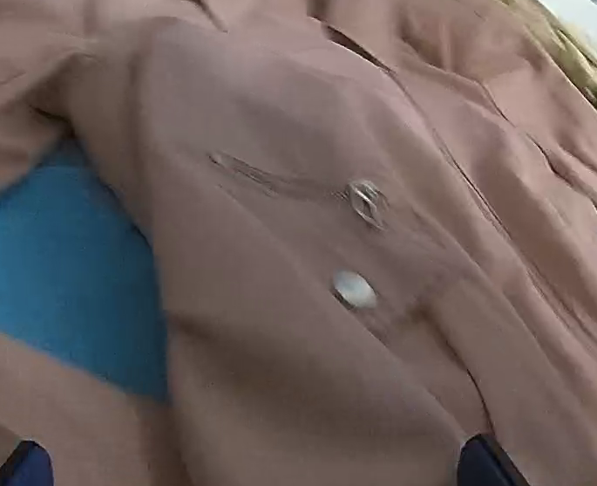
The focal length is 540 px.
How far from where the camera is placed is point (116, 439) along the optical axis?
0.123m

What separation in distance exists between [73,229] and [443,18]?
0.384 metres

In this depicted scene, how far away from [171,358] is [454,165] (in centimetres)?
25.2

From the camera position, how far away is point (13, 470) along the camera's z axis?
82 mm

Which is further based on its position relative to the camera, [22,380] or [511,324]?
[511,324]

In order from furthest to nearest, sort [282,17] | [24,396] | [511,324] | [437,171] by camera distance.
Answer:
[282,17]
[437,171]
[511,324]
[24,396]

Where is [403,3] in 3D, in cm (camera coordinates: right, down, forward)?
(9.5, -21.2, 43.4)

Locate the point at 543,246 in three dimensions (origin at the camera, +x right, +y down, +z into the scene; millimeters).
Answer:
(141, 0, 287)

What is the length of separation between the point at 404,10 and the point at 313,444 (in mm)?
411

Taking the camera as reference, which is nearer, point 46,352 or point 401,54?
point 46,352

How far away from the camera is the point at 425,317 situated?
0.644 feet

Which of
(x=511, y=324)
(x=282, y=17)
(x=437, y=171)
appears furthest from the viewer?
(x=282, y=17)

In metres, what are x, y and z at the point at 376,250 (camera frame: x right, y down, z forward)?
(0.031, 0.003, 0.210)

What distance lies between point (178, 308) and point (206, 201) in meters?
0.039

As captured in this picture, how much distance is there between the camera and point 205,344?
0.455 feet

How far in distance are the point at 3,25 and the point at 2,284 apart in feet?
0.434

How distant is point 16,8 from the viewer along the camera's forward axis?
0.202 m

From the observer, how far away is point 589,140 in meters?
0.455

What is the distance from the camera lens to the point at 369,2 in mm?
433

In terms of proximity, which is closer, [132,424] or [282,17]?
[132,424]

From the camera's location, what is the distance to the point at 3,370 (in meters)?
0.123

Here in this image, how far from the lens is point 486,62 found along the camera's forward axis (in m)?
0.431

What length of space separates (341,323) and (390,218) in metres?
0.097
